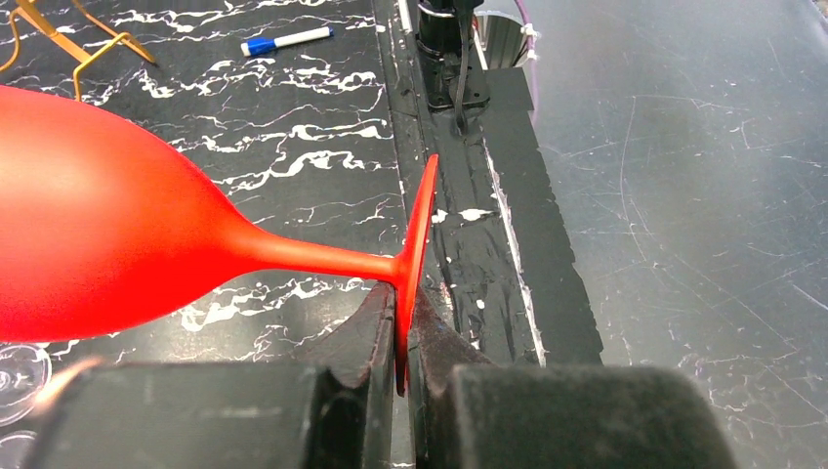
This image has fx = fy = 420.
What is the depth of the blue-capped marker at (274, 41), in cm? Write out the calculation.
Actual size ~ 11.1 cm
Opposite edges: (242, 50), (331, 27)
Size in pixels = sqrt((331 - 242)**2 + (50 - 27)**2) = 92 px
Distance from the camera = focal length * actual size / size in pixels = 420 * 11.1 / 92 = 50.7 cm
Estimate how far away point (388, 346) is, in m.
0.093
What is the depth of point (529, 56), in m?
0.494
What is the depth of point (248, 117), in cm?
47.3
